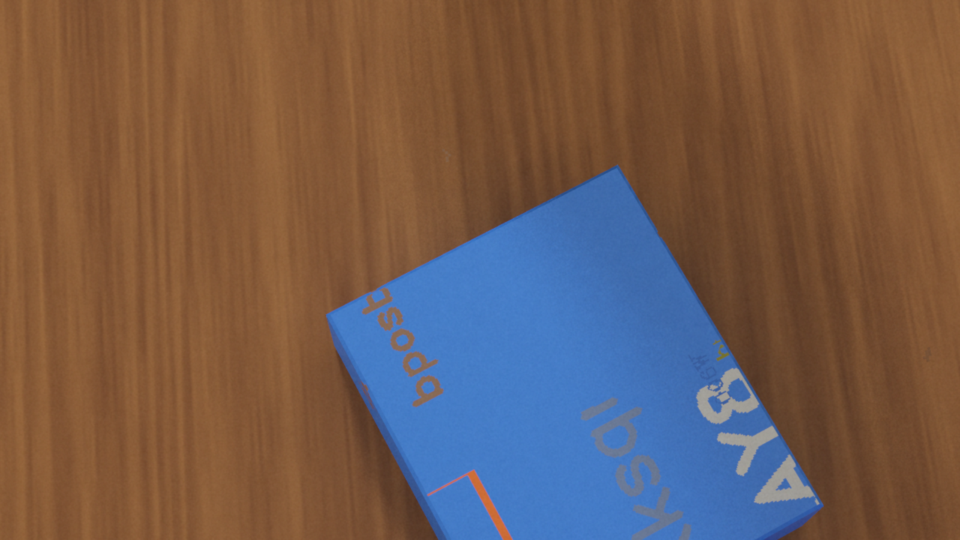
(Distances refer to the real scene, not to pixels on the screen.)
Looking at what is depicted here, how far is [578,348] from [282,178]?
0.09 meters

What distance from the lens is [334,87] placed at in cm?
43.7

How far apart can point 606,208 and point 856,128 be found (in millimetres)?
76

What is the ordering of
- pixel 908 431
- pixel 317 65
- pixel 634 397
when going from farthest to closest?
pixel 317 65 → pixel 908 431 → pixel 634 397

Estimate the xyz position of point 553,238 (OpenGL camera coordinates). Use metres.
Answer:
(0.016, 0.007, -0.396)

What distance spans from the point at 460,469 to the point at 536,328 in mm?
35

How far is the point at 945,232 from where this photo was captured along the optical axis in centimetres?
42.7

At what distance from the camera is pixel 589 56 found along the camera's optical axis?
440mm

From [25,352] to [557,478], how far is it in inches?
5.12

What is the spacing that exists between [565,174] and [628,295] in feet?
0.16

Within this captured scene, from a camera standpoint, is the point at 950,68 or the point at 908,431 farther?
the point at 950,68

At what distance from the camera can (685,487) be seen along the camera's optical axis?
1.246 feet

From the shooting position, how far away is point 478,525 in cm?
37.7

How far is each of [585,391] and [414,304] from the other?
42 millimetres

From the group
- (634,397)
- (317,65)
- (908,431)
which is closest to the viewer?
(634,397)

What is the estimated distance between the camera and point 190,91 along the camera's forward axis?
1.431 ft

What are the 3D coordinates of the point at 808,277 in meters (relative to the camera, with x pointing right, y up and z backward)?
(0.078, -0.002, -0.423)

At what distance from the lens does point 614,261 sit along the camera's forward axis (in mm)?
395

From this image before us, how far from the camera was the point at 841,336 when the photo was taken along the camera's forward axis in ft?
1.37

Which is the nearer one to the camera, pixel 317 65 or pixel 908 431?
pixel 908 431

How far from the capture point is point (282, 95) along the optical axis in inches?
17.17

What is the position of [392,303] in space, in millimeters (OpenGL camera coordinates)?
(-19, -7, -392)
